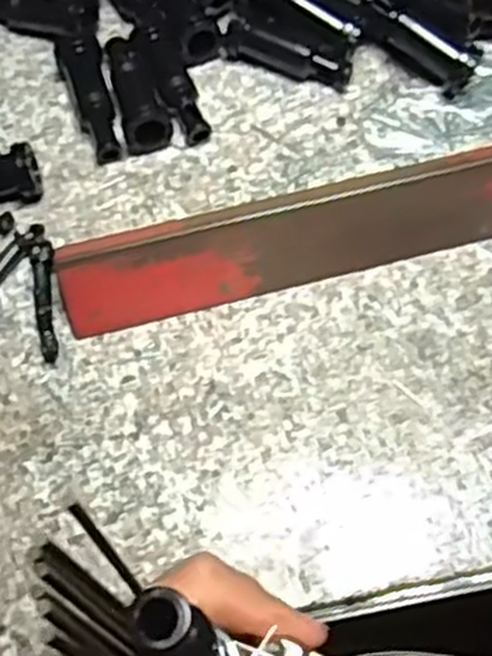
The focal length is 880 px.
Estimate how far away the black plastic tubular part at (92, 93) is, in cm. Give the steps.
Edge pixels: (71, 38), (108, 164)
Actual size ≈ 6.5 cm
Size in the image = √((108 − 71)² + (164 − 38)²) = 131 px
Distance from the camera = focal length × actual size / size in the image = 880 × 6.5 / 131 = 43.7 cm
